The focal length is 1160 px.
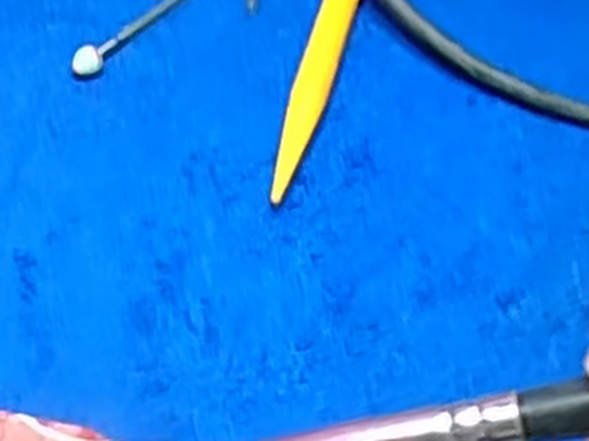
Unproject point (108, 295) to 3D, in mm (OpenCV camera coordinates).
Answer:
(-40, 16, 246)

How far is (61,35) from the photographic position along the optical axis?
0.282 meters

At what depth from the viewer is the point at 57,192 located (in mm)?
258

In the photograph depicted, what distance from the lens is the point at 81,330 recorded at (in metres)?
0.241

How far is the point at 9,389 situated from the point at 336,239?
78mm

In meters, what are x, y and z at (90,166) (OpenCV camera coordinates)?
(-0.046, -0.012, 0.262)

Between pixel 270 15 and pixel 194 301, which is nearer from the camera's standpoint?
pixel 194 301

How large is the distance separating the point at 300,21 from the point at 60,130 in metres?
0.066

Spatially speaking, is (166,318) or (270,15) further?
(270,15)

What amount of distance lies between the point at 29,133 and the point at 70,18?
0.037 m

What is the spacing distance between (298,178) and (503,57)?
0.219 ft

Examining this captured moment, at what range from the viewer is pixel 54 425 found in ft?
0.752

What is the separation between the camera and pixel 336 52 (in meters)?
0.280

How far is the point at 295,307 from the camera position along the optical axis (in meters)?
0.249

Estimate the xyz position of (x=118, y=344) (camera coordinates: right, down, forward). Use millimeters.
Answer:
(-37, 26, 240)

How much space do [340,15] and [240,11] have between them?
0.025 metres

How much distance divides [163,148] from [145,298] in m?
0.039

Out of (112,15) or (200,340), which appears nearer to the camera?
(200,340)

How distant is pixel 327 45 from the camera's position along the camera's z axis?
280 mm

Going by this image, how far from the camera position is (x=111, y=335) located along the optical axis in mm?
241

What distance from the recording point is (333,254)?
0.839 feet
